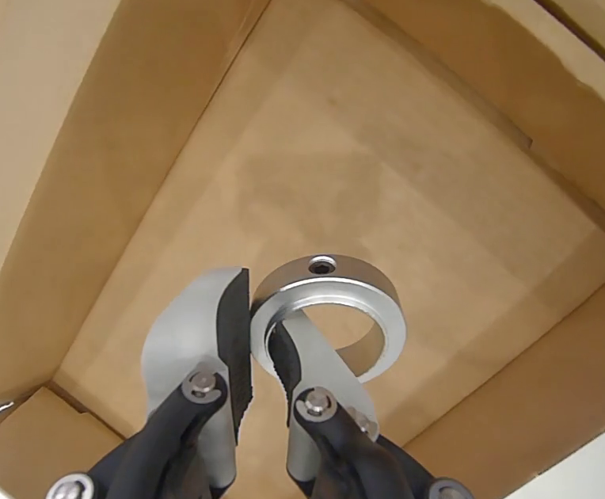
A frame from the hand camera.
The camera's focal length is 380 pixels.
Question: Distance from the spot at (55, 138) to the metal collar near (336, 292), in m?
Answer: The actual distance between the metal collar near (336, 292) and the spot at (55, 138) is close to 0.125 meters.

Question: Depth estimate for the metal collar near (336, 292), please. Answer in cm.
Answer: The metal collar near (336, 292) lies at roughly 10.8 centimeters from the camera.

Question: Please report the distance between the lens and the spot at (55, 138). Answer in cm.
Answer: Looking through the camera, the spot at (55, 138) is about 14.3 centimeters away.

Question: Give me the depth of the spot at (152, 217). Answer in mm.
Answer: The z-distance from the camera to the spot at (152, 217) is 210 millimeters.

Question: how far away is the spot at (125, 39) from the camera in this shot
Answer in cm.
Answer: Looking through the camera, the spot at (125, 39) is about 14.0 centimeters away.

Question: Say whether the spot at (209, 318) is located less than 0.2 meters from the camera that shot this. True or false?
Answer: True.

